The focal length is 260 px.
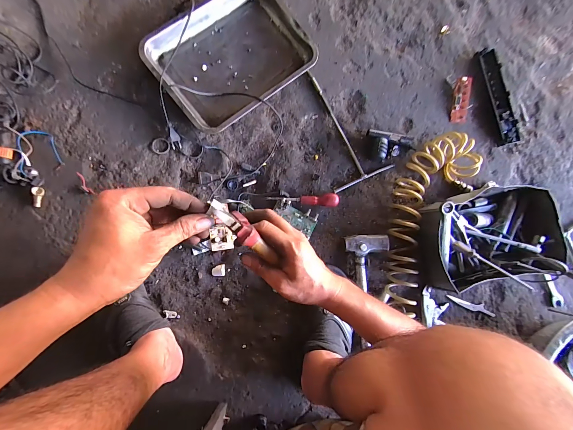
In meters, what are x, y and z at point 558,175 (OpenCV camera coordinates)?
(0.761, -0.110, 0.740)

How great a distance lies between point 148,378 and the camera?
406 millimetres

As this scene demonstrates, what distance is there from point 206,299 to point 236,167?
0.324 meters

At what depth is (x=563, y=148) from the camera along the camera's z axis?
0.744m

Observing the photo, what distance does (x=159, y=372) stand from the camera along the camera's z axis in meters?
0.453

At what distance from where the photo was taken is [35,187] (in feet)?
1.818

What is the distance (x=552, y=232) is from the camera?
0.631 metres

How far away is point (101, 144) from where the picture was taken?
0.593 meters

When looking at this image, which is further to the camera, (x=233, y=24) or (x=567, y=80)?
(x=567, y=80)

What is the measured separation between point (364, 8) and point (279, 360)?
0.920 meters

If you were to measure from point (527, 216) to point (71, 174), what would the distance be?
1.075m

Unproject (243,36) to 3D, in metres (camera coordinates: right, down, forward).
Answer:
(-0.106, -0.444, 0.657)

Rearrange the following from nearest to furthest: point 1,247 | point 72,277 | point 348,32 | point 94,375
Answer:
point 72,277, point 94,375, point 1,247, point 348,32

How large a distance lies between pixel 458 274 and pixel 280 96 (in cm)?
62.4

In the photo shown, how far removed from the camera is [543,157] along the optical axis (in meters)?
0.739

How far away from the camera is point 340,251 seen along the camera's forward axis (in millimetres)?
661

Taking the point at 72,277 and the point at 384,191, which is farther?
the point at 384,191

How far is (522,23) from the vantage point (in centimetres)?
76.1

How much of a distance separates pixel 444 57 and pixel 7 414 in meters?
1.023

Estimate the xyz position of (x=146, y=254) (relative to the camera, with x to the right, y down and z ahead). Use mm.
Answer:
(-129, 36, 244)

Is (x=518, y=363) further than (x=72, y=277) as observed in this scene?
No

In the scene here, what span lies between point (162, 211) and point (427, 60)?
785mm

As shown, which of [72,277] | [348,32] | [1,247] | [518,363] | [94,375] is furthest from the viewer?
[348,32]
